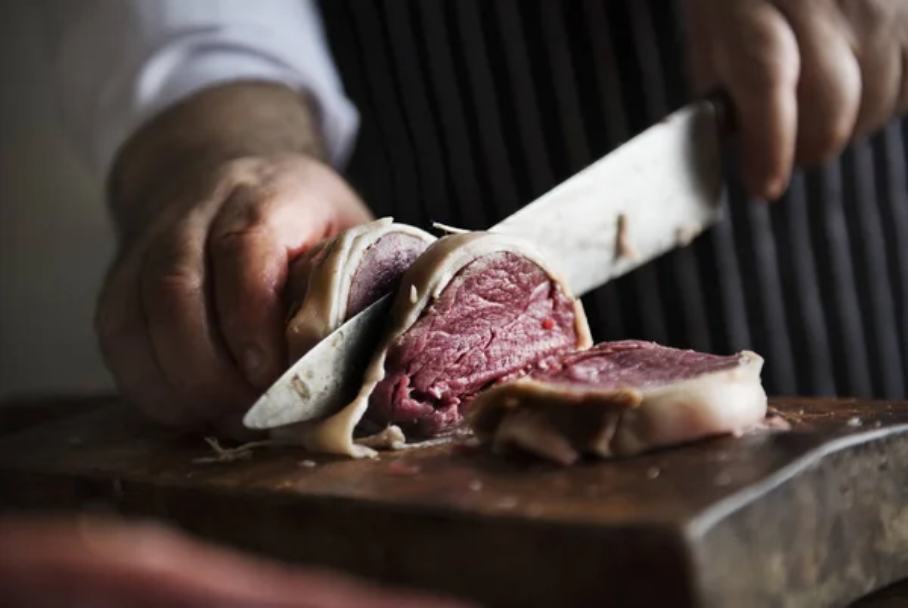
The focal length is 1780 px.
> Along whichever side is longest, how long is the meat slice at x=459, y=339? (in centimeters) Return JSON.
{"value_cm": 10.0}
> From end to end, how long is the beef steak at x=621, y=401? (in centimeters) Return JSON.
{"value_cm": 8.8}
> For this image, determine the depth of the knife at x=571, y=239. (in centimeters) Return JSON.
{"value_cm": 63.5}
> Can you tell how far the beef steak at x=621, y=401 is from the camera? (in centimeters) Return JSON.
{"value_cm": 52.4}
> Please report the distance between the lens and the meat slice at x=459, y=339. (in centimeters) Return JSON.
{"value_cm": 59.3}
